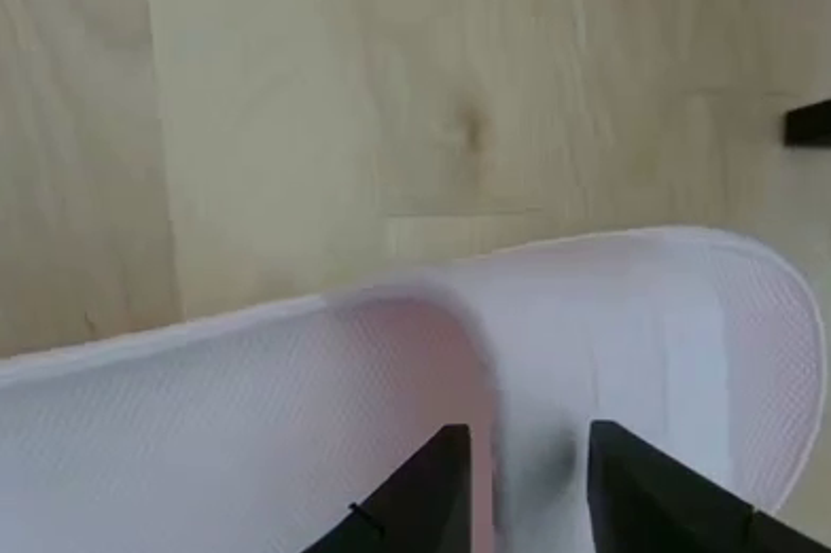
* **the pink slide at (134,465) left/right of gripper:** Left
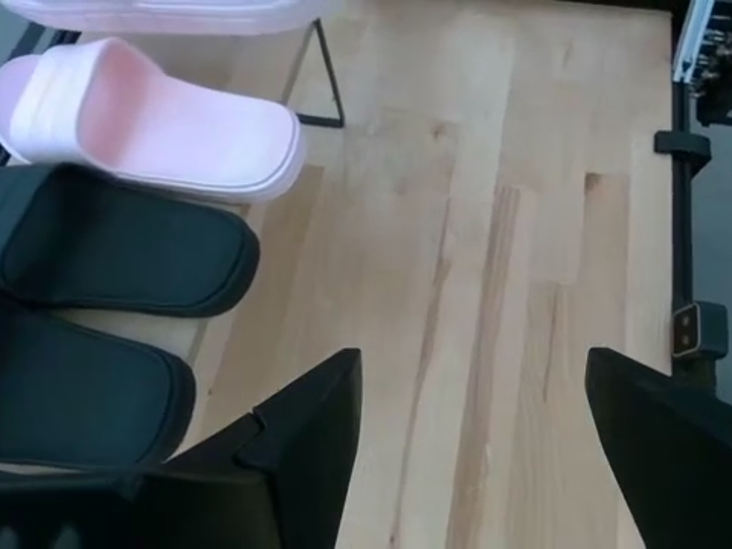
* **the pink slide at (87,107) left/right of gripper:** Left
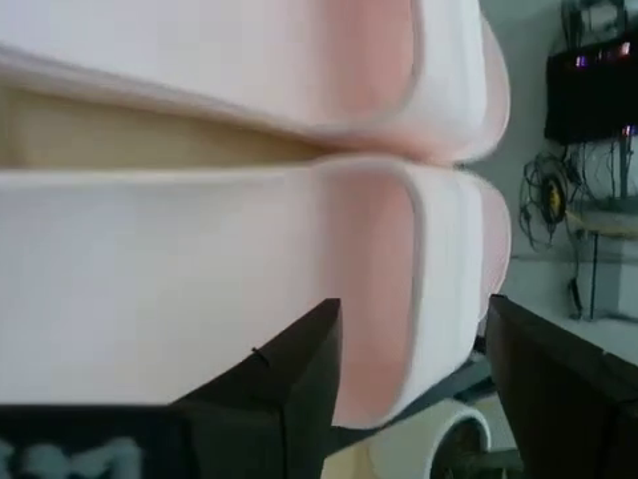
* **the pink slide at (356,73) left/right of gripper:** Left
